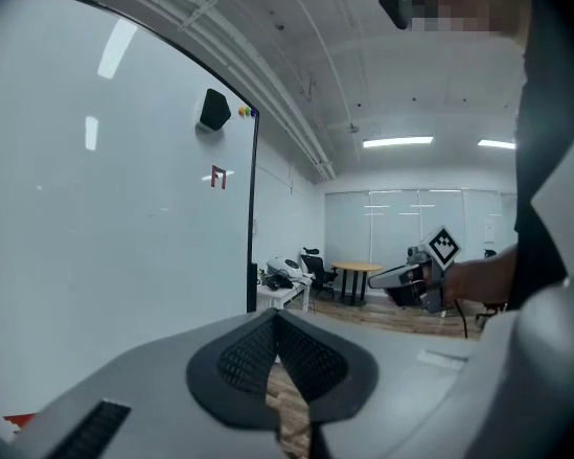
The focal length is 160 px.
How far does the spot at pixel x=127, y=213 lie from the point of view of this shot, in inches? Its depth is about 7.6 in.
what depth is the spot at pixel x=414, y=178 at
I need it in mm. 2971 mm from the camera.
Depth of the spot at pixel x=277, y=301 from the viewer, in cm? The depth is 127.5 cm.
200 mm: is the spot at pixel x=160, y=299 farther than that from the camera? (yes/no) yes
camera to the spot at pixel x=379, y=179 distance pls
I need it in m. Its depth is about 3.315 m.
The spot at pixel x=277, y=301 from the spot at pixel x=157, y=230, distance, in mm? They're about 1213 mm apart.
